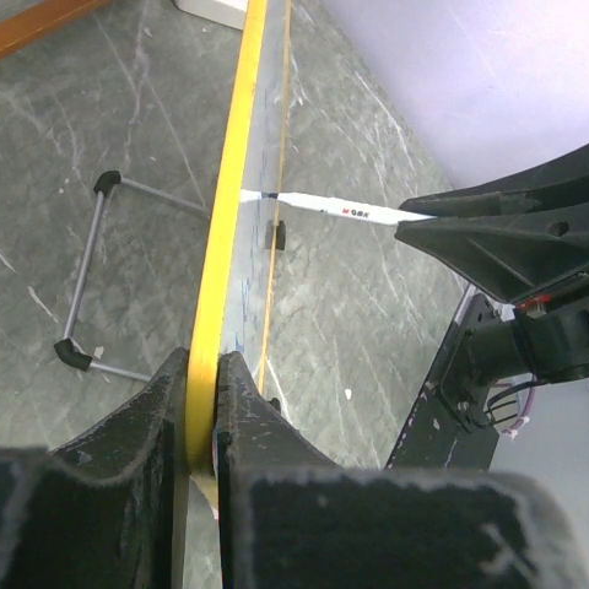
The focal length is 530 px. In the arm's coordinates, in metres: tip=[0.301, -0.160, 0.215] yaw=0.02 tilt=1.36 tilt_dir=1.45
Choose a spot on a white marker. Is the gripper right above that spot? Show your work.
White marker: at (355, 214)
Where the gripper would land: (15, 450)
Gap right in the picture ≈ 0.128 m
Gap up in the picture ≈ 0.125 m
Picture right, in the arm's axes = (cos(yaw), sin(yaw)) = (cos(0.02), sin(0.02)) = (1.000, 0.020)
Picture up, in the arm's axes = (-sin(yaw), cos(yaw)) = (-0.020, 1.000)
Move = gap right * picture right + gap up * picture up = 0.128 * (1.000, 0.020) + 0.125 * (-0.020, 1.000) = (0.126, 0.128) m
Goal = tip + move = (0.301, -0.160) + (0.126, 0.128) = (0.427, -0.032) m
Distance to move = sqrt(0.126^2 + 0.128^2) = 0.180 m
Lined up (within 0.02 m)? 0.180 >= 0.02, so no
